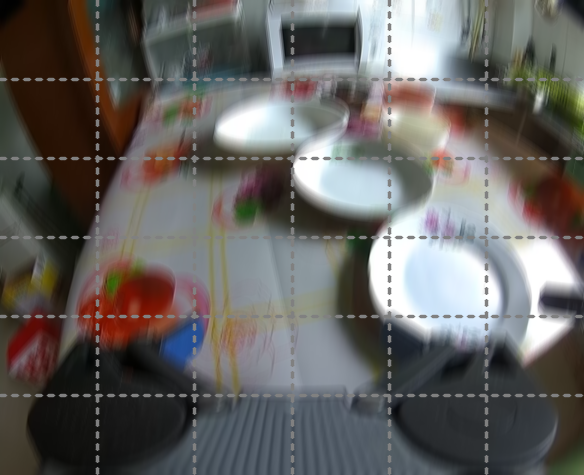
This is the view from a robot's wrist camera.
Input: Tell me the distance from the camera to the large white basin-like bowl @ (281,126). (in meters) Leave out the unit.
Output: 0.472
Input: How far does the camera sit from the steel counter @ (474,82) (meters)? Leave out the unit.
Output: 0.849
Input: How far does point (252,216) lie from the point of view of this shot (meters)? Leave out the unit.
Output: 0.315
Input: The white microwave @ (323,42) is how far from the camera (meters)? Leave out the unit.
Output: 0.710
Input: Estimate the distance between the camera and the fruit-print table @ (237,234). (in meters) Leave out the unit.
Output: 0.298
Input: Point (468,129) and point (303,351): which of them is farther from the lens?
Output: point (468,129)
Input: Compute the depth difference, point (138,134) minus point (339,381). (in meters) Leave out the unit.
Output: 0.358
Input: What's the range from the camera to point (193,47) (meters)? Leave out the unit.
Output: 0.720
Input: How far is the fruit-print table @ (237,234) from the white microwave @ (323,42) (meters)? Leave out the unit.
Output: 0.822
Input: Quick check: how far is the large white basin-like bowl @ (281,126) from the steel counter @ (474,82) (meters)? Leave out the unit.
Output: 1.088
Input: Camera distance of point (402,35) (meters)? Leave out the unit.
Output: 0.942
